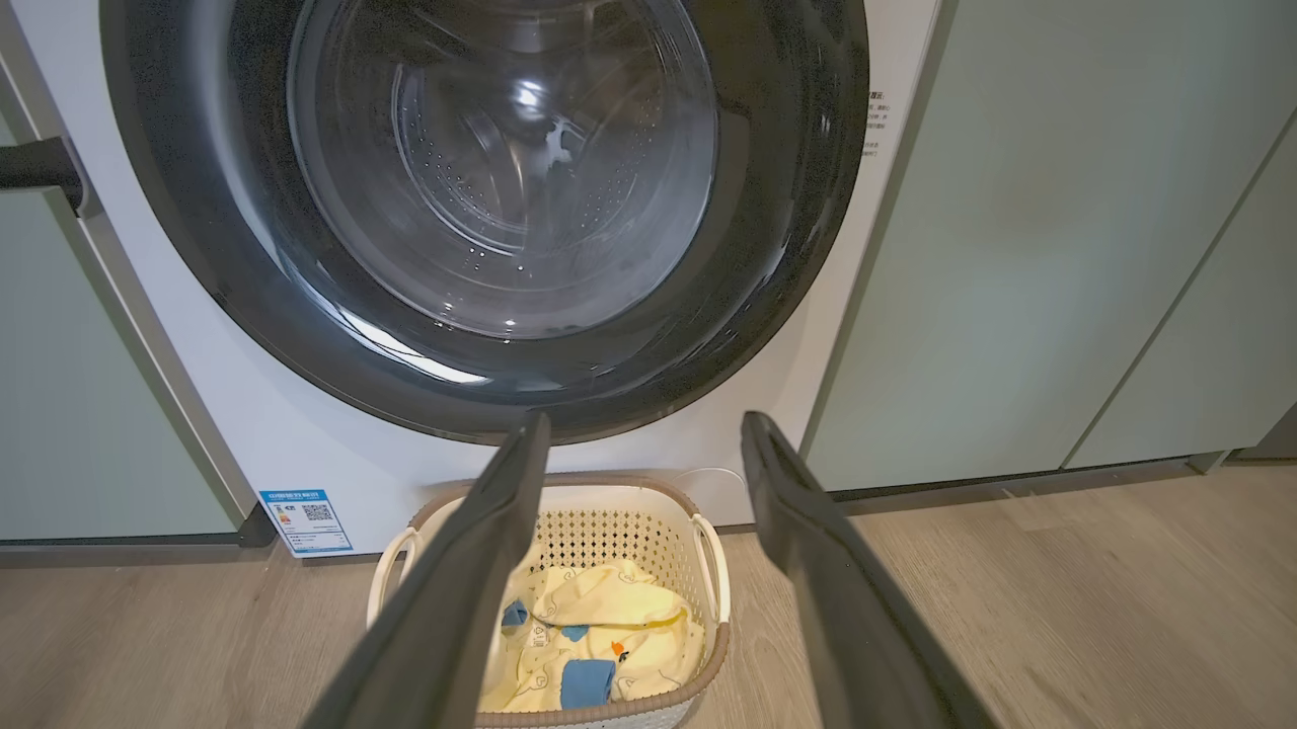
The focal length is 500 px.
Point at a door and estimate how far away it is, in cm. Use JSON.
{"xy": [800, 201], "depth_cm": 35.7}
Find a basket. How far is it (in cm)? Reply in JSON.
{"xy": [579, 478], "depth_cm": 54.4}
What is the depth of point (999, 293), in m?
0.484
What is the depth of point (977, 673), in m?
0.534
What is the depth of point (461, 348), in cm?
41.4
